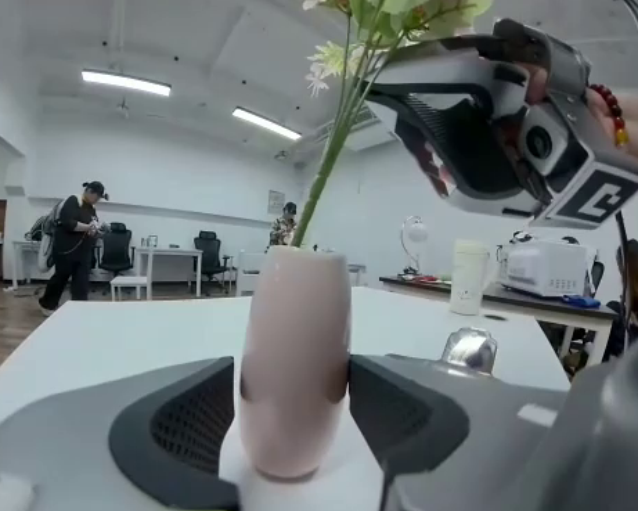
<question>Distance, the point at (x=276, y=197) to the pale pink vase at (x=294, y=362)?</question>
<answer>5.01 m</answer>
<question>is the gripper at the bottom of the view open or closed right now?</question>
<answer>it's partly closed, with its jaws on either side of an object.</answer>
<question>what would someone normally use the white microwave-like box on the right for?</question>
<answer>it looks like a microwave, which is normally used for heating up food.</answer>
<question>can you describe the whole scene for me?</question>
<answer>a pale pink vase with flowers sits between the gripper's jaws over a white table, and another handheld gripper is up by the stems. behind it is a bright white room with desks, office chairs and a side table with a lamp and a white appliance. a couple of people are in the background, one standing on the left in dark clothes and a cap.</answer>
